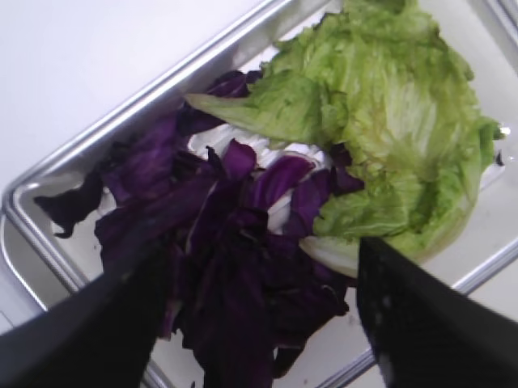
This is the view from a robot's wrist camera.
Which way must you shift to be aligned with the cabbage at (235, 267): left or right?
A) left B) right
A
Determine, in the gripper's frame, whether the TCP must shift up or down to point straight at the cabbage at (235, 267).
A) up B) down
B
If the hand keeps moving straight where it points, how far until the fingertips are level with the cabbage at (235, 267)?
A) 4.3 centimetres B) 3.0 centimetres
A
